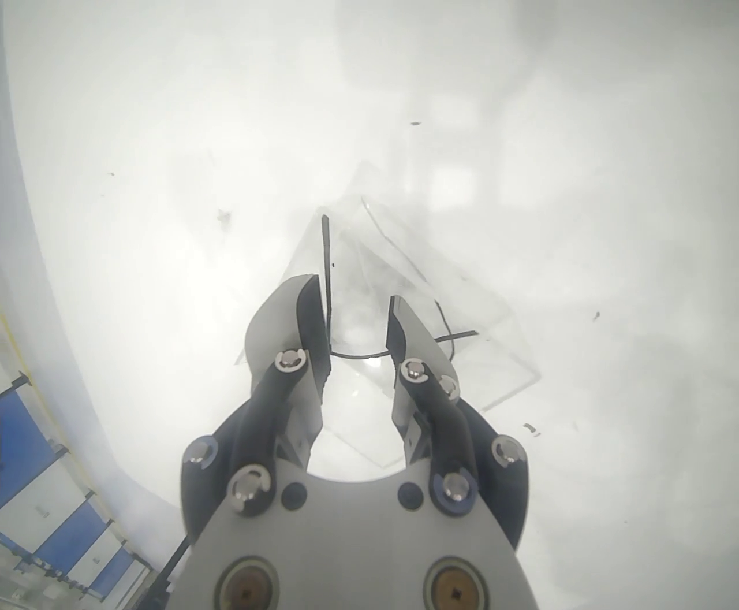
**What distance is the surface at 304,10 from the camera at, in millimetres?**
Looks like 97 millimetres.

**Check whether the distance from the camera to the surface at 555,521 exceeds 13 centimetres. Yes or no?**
yes

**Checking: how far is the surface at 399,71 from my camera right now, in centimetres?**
The depth is 10 centimetres.

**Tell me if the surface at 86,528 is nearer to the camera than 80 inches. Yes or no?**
no

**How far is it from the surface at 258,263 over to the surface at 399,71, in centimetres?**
11 centimetres or so.

